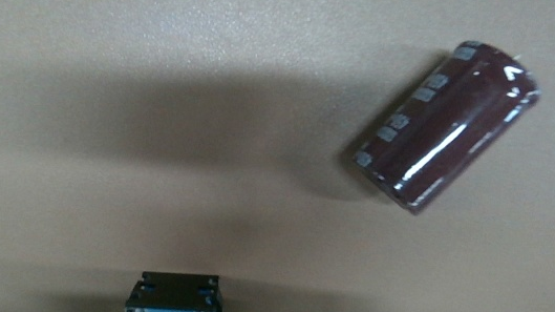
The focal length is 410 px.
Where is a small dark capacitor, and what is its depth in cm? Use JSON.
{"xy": [470, 99], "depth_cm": 12.2}
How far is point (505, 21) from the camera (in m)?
0.14
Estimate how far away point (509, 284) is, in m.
0.17
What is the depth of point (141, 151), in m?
0.15
